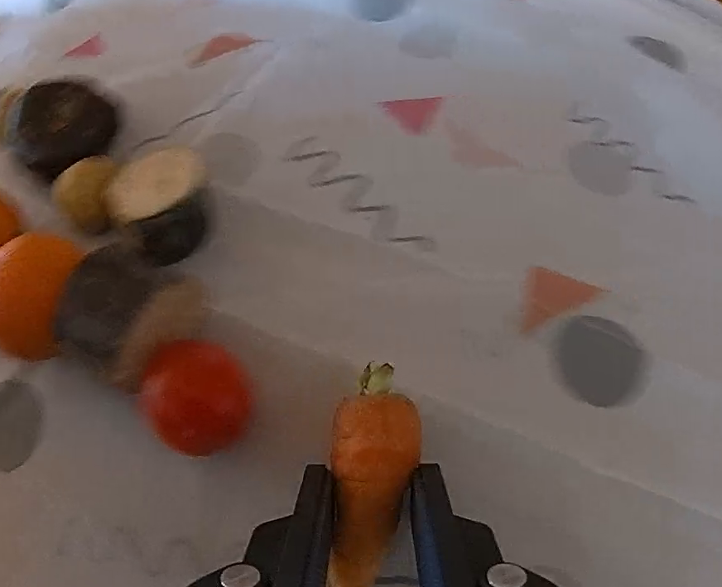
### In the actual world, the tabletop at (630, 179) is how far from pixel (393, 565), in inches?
6.6 inches

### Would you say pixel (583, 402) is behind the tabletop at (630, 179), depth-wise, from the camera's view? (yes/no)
no

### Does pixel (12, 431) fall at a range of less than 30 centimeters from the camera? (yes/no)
yes

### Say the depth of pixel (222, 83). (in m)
0.210 meters

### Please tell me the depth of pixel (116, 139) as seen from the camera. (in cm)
19.2 centimeters

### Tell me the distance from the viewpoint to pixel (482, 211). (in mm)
173 millimeters

